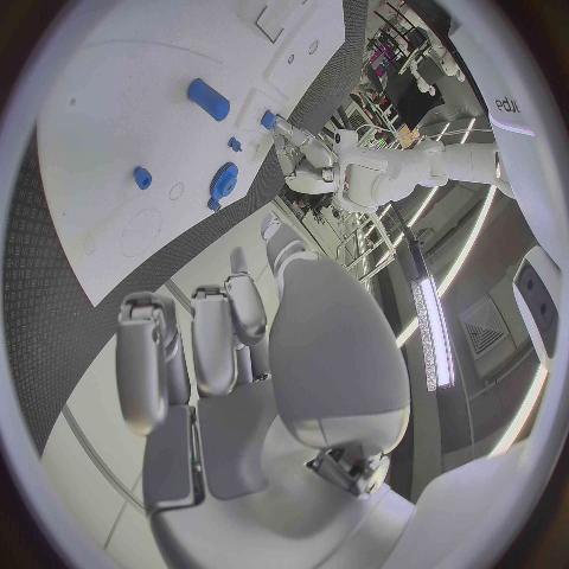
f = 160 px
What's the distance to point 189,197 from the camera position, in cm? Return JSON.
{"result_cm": 20.8}
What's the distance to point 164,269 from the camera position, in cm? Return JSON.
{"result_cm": 27.8}
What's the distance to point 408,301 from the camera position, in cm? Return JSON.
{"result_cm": 174.5}
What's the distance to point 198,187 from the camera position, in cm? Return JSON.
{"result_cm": 21.4}
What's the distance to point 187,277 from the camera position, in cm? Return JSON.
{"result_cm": 106.9}
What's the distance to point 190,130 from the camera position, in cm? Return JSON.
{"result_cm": 12.4}
